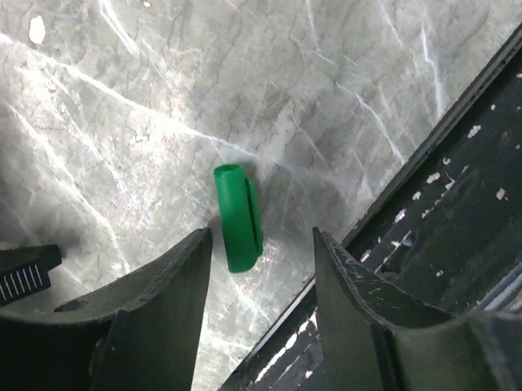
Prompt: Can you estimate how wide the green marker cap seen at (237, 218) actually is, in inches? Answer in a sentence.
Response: In reality, the green marker cap seen at (237, 218) is 0.6 in wide.

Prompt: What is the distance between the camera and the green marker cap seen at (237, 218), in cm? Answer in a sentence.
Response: The green marker cap seen at (237, 218) appears at a camera distance of 14.2 cm.

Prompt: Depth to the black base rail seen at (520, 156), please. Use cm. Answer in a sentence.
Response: From the lens, the black base rail seen at (520, 156) is about 14.4 cm away.

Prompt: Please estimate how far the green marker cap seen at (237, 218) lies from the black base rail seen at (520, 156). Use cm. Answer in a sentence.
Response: Taking depth into account, the green marker cap seen at (237, 218) and the black base rail seen at (520, 156) are 11.1 cm apart.

